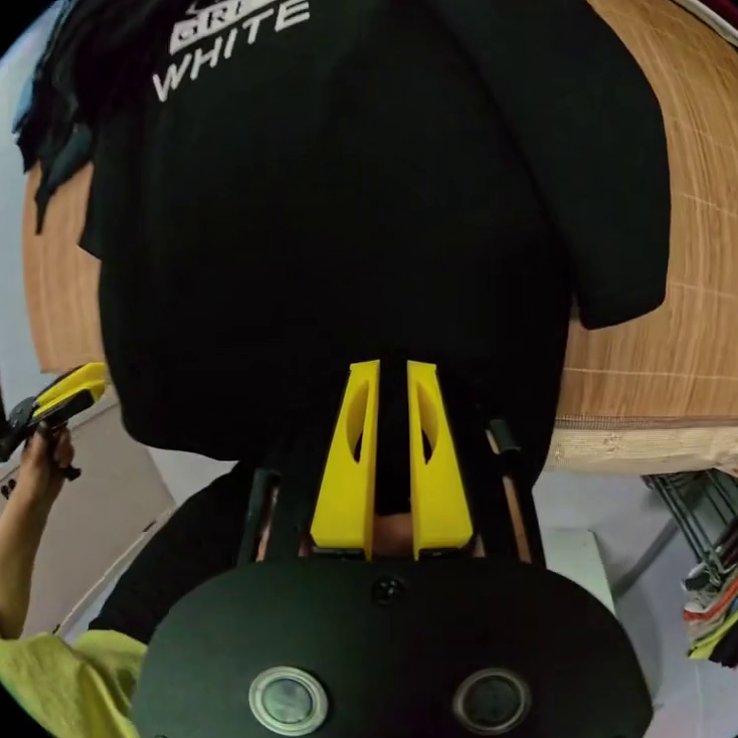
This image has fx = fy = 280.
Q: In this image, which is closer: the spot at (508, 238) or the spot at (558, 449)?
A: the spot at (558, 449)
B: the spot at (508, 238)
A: B: the spot at (508, 238)
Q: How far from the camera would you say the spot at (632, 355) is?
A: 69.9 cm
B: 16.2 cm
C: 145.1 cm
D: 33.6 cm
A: B: 16.2 cm
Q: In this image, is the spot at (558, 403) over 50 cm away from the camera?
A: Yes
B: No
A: B: No
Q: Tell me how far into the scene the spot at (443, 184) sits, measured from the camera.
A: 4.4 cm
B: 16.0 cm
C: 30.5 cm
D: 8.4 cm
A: B: 16.0 cm
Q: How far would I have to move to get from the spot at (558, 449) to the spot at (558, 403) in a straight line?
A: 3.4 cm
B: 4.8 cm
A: B: 4.8 cm
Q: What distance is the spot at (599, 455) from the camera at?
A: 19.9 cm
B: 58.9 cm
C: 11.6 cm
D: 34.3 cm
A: A: 19.9 cm
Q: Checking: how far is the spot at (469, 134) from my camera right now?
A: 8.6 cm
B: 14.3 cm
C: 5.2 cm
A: B: 14.3 cm
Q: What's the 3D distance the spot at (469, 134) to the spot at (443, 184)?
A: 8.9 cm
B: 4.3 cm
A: B: 4.3 cm
